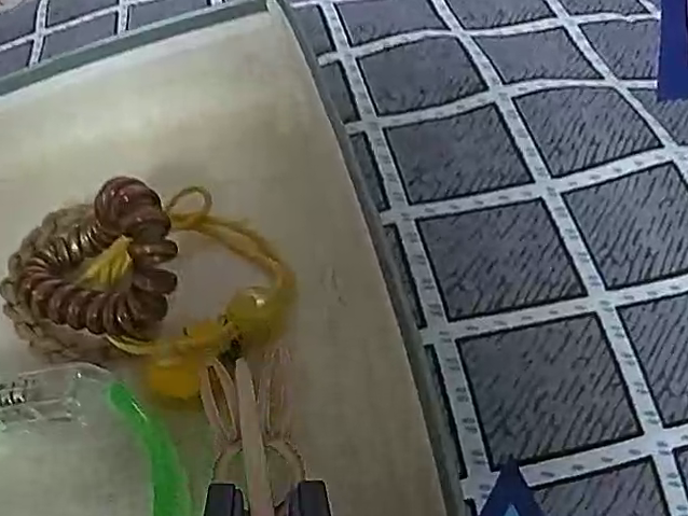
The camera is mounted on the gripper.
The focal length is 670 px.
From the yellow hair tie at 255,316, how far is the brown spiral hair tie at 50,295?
0.055 m.
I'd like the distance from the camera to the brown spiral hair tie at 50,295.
0.168 m.
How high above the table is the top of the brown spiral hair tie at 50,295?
0.038 m.
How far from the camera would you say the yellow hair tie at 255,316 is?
0.158 m.
